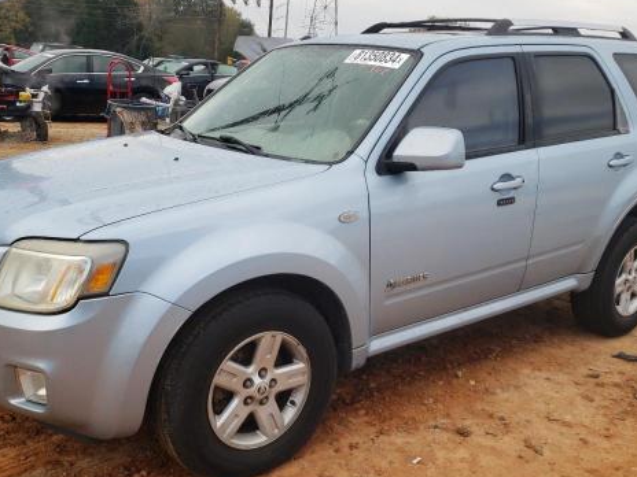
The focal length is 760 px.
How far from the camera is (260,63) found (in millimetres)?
4328

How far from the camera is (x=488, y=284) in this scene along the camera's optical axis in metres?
3.88

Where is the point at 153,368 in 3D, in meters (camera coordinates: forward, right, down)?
(2.65, -0.58, 0.45)

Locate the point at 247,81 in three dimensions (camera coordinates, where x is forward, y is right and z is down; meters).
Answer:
(4.18, -0.38, -0.85)

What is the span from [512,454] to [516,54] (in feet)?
6.75

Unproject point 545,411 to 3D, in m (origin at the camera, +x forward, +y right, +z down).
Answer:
(3.81, 1.16, 0.89)

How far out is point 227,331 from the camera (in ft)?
9.14

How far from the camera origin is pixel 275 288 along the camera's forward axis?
3.00 metres

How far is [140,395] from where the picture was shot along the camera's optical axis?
2660 millimetres

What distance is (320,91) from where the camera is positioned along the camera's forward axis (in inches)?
146

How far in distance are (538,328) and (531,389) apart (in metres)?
1.03

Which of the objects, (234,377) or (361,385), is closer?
(234,377)

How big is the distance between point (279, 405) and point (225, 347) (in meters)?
0.48

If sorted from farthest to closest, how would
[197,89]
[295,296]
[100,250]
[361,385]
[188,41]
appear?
1. [188,41]
2. [197,89]
3. [361,385]
4. [295,296]
5. [100,250]

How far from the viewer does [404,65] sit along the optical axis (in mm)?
3596

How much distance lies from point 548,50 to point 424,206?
1.44m

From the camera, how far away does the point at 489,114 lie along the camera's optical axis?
12.6 ft

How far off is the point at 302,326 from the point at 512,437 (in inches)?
48.9

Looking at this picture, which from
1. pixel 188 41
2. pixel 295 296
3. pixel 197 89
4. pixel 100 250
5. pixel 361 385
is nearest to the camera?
pixel 100 250

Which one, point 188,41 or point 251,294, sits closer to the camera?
point 251,294

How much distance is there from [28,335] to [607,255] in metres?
3.39

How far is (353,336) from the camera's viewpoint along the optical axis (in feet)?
10.7

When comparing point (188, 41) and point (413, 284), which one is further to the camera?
point (188, 41)
